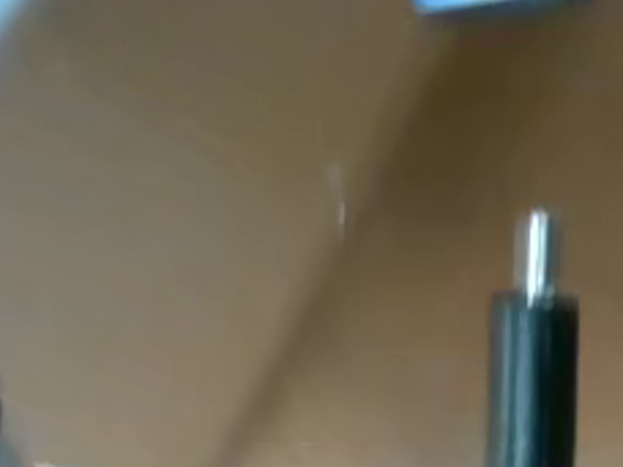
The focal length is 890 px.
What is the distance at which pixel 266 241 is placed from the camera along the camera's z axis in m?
0.991

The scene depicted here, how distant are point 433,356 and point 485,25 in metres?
0.392

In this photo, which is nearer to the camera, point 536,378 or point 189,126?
point 536,378

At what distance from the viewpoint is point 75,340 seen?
949 mm

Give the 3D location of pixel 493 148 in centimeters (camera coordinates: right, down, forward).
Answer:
(16.0, -7.5, 77.0)

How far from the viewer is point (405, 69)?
39.75 inches

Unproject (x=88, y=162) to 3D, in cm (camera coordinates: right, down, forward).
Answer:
(-20.6, -6.9, 93.6)

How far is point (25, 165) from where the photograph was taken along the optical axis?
0.922m

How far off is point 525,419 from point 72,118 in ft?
2.918

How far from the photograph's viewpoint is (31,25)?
90.8 cm

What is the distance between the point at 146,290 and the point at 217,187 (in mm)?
126

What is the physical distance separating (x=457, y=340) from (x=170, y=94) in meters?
0.426

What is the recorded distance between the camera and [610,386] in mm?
494

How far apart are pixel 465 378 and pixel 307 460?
0.237 m

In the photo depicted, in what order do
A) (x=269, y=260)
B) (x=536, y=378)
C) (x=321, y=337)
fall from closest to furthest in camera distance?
(x=536, y=378)
(x=321, y=337)
(x=269, y=260)

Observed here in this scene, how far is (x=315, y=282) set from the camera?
3.314ft

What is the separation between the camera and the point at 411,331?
2.474ft

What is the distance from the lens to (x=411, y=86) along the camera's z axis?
39.83 inches

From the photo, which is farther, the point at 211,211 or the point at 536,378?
the point at 211,211

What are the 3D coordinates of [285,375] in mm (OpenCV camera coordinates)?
(-22, 150, 969)

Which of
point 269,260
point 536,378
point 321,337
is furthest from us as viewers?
point 269,260

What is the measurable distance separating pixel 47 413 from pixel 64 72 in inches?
13.05
